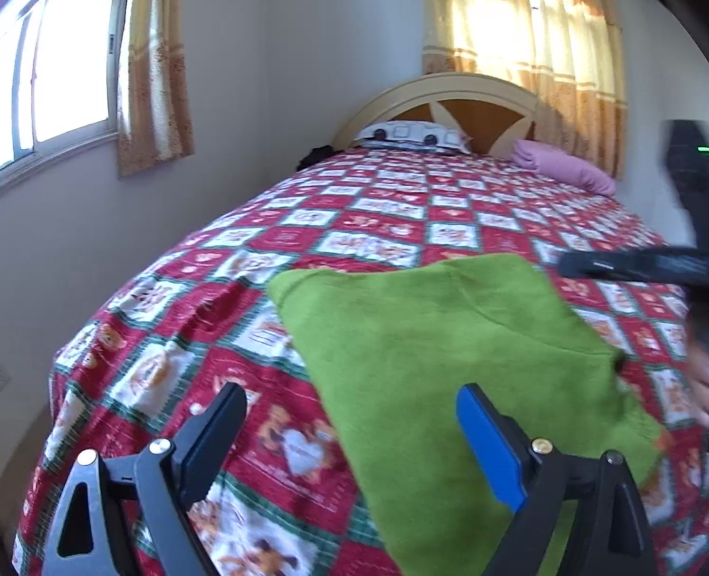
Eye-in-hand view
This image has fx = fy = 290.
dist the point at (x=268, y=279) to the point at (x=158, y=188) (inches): 44.9
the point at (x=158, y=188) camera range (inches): 40.6
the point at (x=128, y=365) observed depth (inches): 8.0
